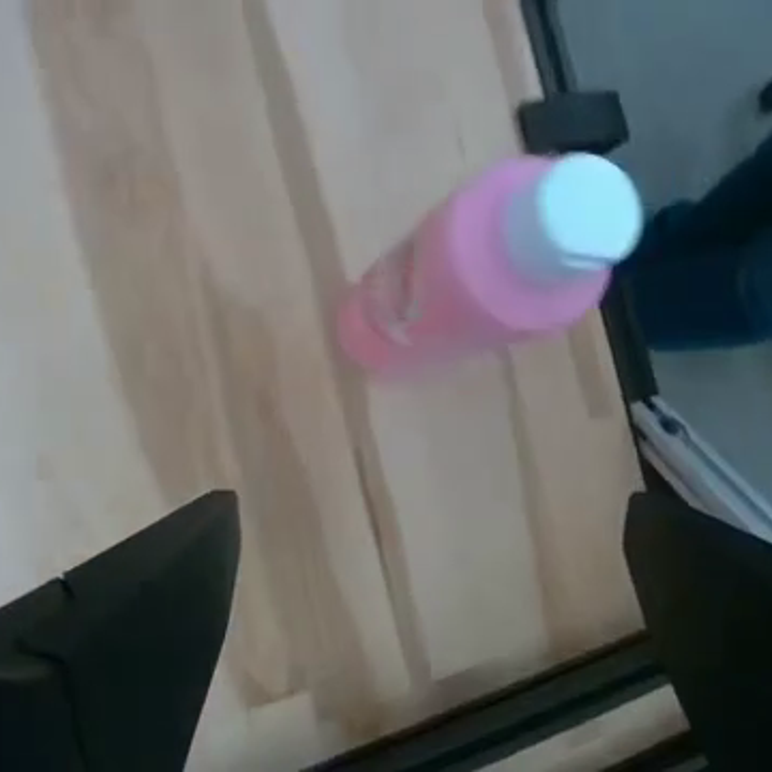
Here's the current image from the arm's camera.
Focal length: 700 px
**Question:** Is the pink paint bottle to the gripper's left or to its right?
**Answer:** right

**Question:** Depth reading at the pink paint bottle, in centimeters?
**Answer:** 18.2 cm

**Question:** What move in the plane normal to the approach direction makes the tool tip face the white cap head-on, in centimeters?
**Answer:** right by 3.4 cm, then up by 3.9 cm

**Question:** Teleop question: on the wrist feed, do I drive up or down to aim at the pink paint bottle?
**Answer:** up

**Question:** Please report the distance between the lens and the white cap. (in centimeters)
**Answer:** 16.1 cm

